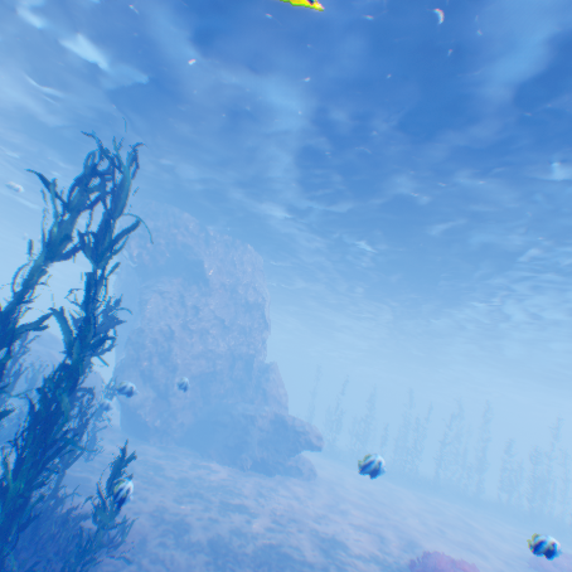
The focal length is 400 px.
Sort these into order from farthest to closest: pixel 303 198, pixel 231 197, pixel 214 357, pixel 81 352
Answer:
pixel 214 357 → pixel 231 197 → pixel 303 198 → pixel 81 352

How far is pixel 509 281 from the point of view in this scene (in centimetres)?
2162

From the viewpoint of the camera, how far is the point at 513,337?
30.6 m

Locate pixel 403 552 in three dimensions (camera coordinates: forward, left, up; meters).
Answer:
(13.65, -3.99, -9.13)

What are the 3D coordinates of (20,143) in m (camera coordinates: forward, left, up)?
(20.74, 13.96, 7.48)

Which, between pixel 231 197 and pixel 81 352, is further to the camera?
pixel 231 197

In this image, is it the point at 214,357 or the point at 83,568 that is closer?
the point at 83,568

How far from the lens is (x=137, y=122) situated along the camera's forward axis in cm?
1628

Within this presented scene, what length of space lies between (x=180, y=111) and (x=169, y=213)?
30.0 feet

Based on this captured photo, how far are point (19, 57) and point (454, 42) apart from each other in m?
14.3

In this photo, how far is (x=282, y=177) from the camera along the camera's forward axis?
17.4m

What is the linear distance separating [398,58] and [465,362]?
3927cm

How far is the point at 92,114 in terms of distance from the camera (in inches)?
649

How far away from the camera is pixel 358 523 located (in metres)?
15.7

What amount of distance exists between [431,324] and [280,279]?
1277 centimetres

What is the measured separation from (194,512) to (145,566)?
3.11 metres

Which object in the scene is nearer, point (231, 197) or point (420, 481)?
point (231, 197)

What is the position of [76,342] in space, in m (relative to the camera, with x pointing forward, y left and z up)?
(6.98, 3.77, -1.01)

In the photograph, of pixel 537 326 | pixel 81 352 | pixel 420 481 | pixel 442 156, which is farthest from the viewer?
pixel 420 481

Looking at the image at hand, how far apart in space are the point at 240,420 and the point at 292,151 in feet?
45.6

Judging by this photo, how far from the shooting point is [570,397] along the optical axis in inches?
1843

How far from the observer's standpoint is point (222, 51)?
38.6ft

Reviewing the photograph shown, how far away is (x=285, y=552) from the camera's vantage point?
10.6 metres
